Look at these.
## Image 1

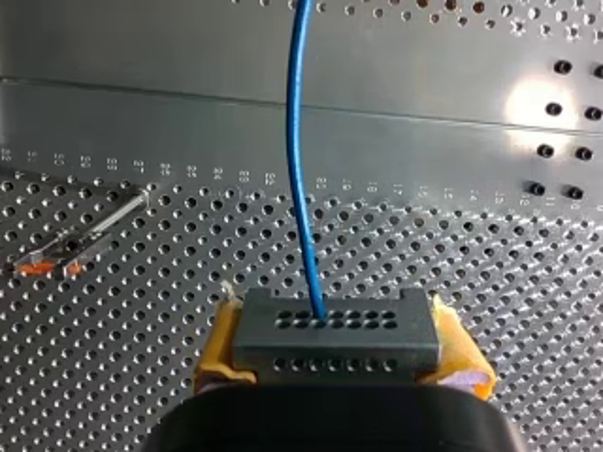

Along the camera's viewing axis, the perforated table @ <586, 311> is 462 mm out.
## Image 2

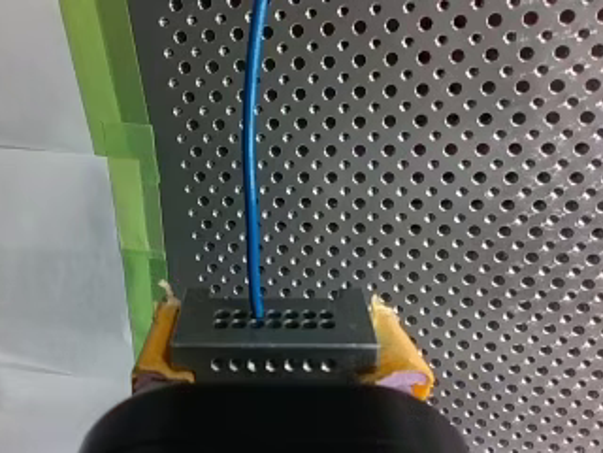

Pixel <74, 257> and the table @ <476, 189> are 335 mm apart.
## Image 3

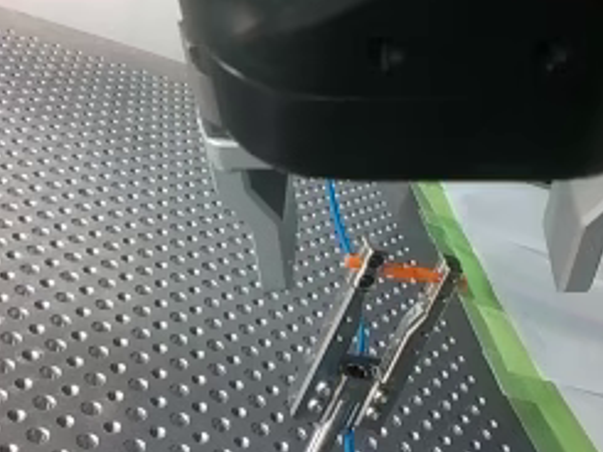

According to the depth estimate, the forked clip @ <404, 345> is 221 mm from the camera.
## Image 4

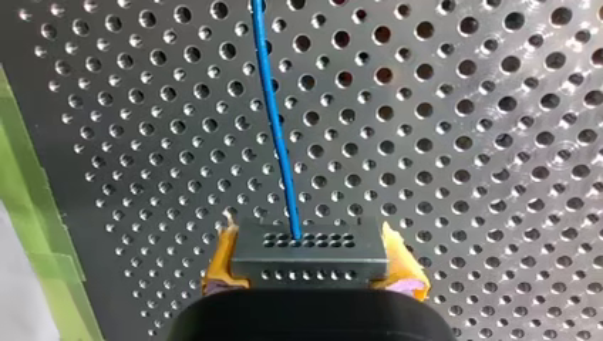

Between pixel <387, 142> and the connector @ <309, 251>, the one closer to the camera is the connector @ <309, 251>.
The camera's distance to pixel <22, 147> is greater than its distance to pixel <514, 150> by 48 mm.
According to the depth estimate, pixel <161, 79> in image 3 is 757 mm from the camera.
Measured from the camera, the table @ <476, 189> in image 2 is 401 mm away.
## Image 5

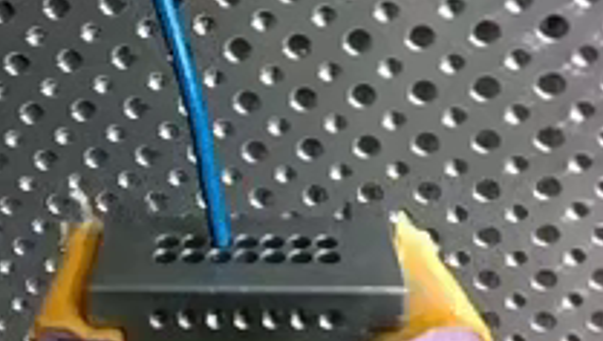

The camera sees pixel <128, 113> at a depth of 309 mm.
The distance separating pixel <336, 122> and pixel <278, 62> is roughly 32 mm.
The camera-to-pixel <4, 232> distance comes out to 343 mm.
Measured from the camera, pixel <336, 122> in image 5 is 308 mm away.
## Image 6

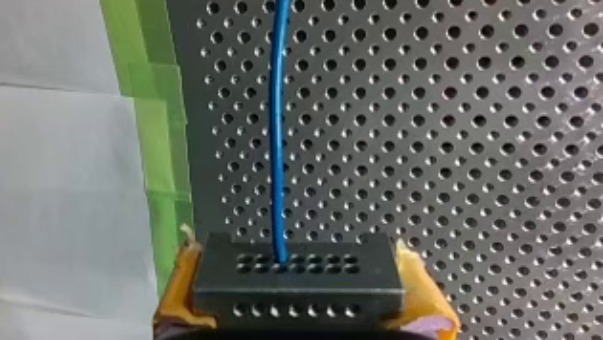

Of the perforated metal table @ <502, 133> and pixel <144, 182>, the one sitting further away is pixel <144, 182>.
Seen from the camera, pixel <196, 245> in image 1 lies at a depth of 458 mm.
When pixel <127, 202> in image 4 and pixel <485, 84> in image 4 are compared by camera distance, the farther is pixel <127, 202> in image 4.
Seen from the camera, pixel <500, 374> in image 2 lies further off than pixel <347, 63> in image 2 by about 88 mm.
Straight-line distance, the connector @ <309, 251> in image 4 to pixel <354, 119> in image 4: 139 mm.
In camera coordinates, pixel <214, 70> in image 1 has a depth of 420 mm.
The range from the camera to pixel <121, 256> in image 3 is 463 mm.
